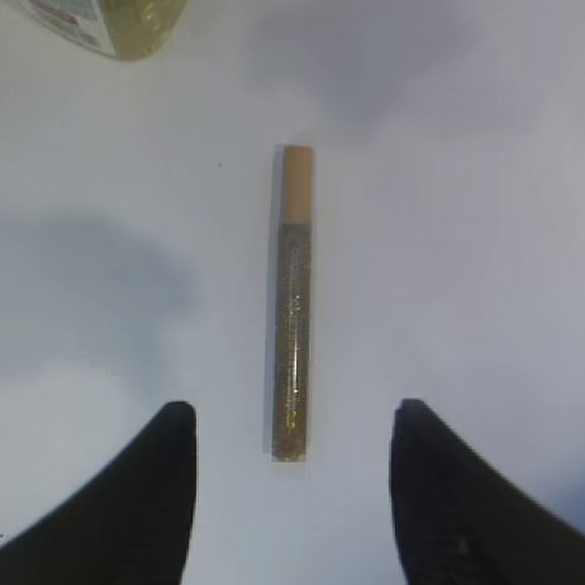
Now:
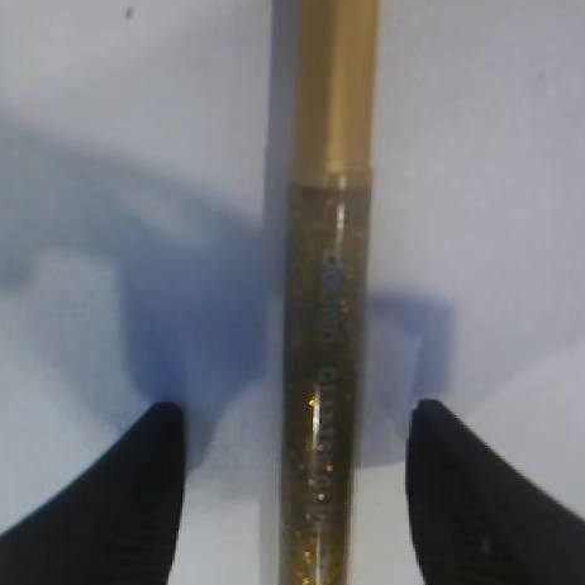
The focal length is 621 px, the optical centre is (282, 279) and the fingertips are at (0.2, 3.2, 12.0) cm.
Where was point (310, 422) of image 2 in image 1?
[287, 317]
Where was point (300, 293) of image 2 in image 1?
[283, 267]
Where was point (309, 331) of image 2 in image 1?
[287, 283]
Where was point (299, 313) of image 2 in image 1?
[282, 275]
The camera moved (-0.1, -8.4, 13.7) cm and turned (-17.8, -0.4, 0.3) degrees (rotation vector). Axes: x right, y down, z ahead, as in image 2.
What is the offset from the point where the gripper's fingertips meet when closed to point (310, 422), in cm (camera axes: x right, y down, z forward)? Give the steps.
Match in image 1: (287, 317)
Lens distortion: small
With the camera's turn undone = (287, 317) rotated by (17.8, 0.4, -0.3) degrees = (291, 121)
Disparity in y = 121 − 422 = -301 px
Pixels from centre = 121 − 279 = -158 px
Depth = (focal length × move down − pixels from centre × move ahead) ÷ disparity = (621 × (-8.4) − (-158) × 13.7) ÷ (-301) = (-5216.4 − (-2164.6)) ÷ (-301) = -3051.8 ÷ (-301) = 10.1 cm
Right of the camera = (x − centre x) × depth ÷ focal length = (310 − 282) × 10.1 ÷ 621 = 0.5 cm
Down from the camera = (y − centre y) × depth ÷ focal length = (422 − 279) × 10.1 ÷ 621 = 2.3 cm
Offset = (right, down, depth) − fingertips = (0.5, 2.3, 10.1) − (0.2, 3.2, 12.0) = (0.3, -0.9, -1.9) cm
Would the fingertips close on that exact spot? maybe
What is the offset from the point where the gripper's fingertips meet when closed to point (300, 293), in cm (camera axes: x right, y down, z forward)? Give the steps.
Match in image 1: (283, 267)
Lens distortion: small
With the camera's turn undone = (283, 267) rotated by (17.8, 0.4, -0.3) degrees = (287, 66)
Disparity in y = 66 − 293 = -227 px
Pixels from centre = 66 − 279 = -213 px
Depth = (focal length × move down − pixels from centre × move ahead) ÷ disparity = (621 × (-8.4) − (-213) × 13.7) ÷ (-227) = (-5216.4 − (-2918.1)) ÷ (-227) = -2298.3 ÷ (-227) = 10.1 cm
Right of the camera = (x − centre x) × depth ÷ focal length = (300 − 282) × 10.1 ÷ 621 = 0.3 cm
Down from the camera = (y − centre y) × depth ÷ focal length = (293 − 279) × 10.1 ÷ 621 = 0.2 cm
Offset = (right, down, depth) − fingertips = (0.3, 0.2, 10.1) − (0.2, 3.2, 12.0) = (0.1, -3.0, -1.9) cm
Would the fingertips close on that exact spot? no
